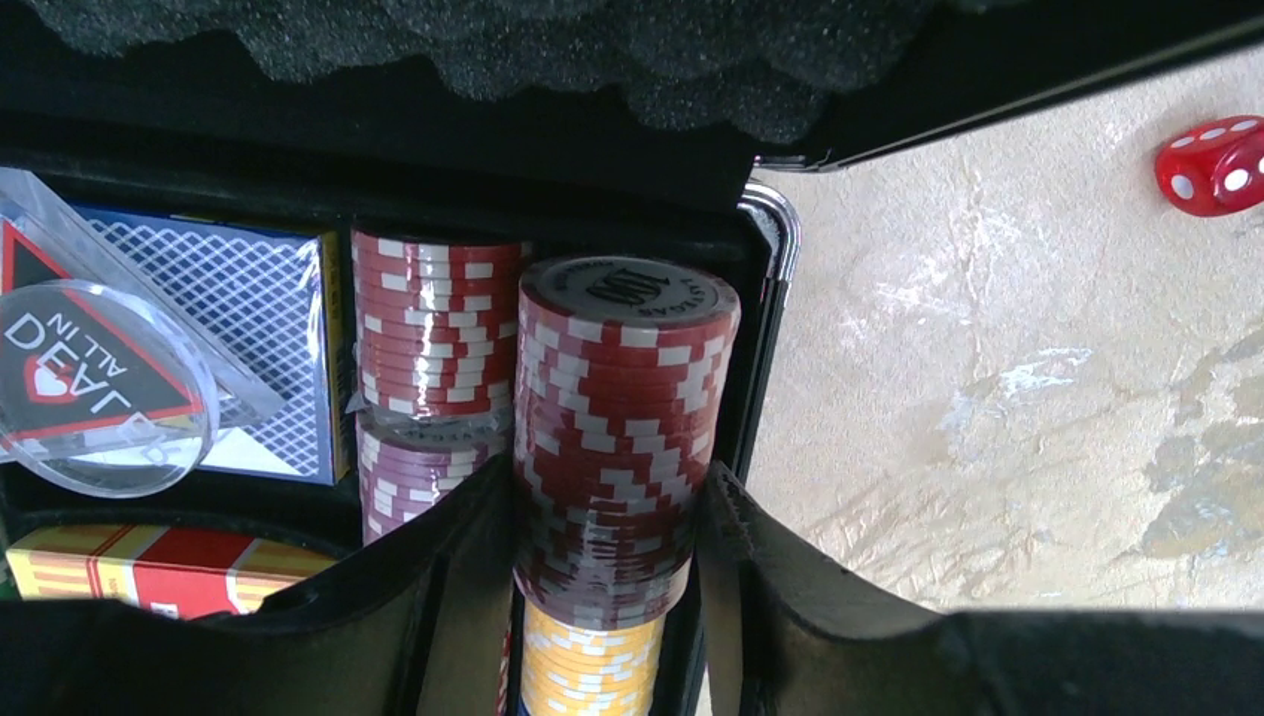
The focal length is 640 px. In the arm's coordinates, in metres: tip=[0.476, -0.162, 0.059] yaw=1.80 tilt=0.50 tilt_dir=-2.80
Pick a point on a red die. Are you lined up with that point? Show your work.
Red die: at (1209, 164)
Going straight down, the gripper lands at: (607, 468)
Error right in the image ≈ 0.136 m
Error up in the image ≈ 0.069 m
Image right, in the arm's axes = (cos(yaw), sin(yaw)) = (cos(1.80), sin(1.80)) = (-0.227, 0.974)
Image up, in the arm's axes = (-sin(yaw), cos(yaw)) = (-0.974, -0.227)
Move = error right × image right + error up × image up = 0.136 × (-0.227, 0.974) + 0.069 × (-0.974, -0.227) = (-0.098, 0.117) m
Target = tip + move = (0.476, -0.162) + (-0.098, 0.117) = (0.378, -0.045) m
Distance to move = √((-0.098)² + 0.117²) = 0.153 m
Lined up (within 0.02 m)? 0.153 ≥ 0.02, so no
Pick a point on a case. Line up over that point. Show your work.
Case: at (537, 167)
Going straight down, the gripper lands at: (607, 468)
Error right in the image ≈ -0.013 m
Error up in the image ≈ 0.067 m
Image right, in the arm's axes = (cos(yaw), sin(yaw)) = (cos(1.80), sin(1.80)) = (-0.227, 0.974)
Image up, in the arm's axes = (-sin(yaw), cos(yaw)) = (-0.974, -0.227)
Move = error right × image right + error up × image up = -0.013 × (-0.227, 0.974) + 0.067 × (-0.974, -0.227) = (-0.062, -0.028) m
Target = tip + move = (0.476, -0.162) + (-0.062, -0.028) = (0.414, -0.190) m
Distance to move = √((-0.062)² + (-0.028)²) = 0.068 m
Lined up already (within 0.02 m)? 0.068 ≥ 0.02, so no
